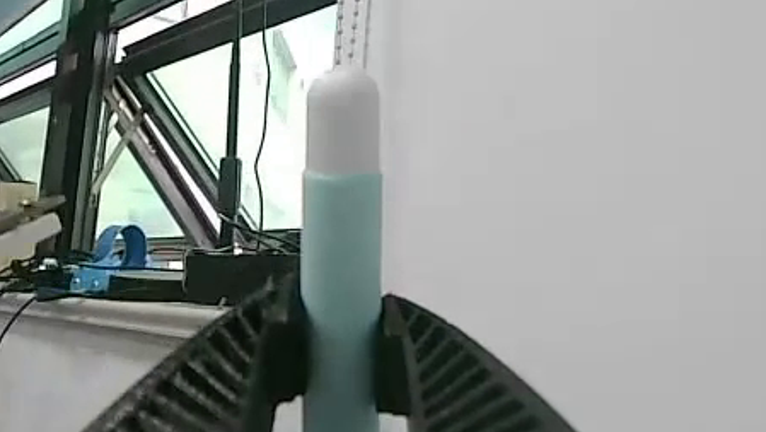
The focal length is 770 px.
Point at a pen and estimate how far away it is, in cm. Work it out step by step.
Position in the image: (340, 233)
Endpoints: (306, 310), (381, 310)
Apparent size = 381 - 306 = 75 px
Real size ≈ 1.2 cm
Distance from the camera = focal length * real size / apparent size = 770 * 1.2 / 75 = 12.3 cm
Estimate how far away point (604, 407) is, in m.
0.48
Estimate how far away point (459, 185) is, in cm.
58.4
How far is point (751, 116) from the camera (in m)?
0.45
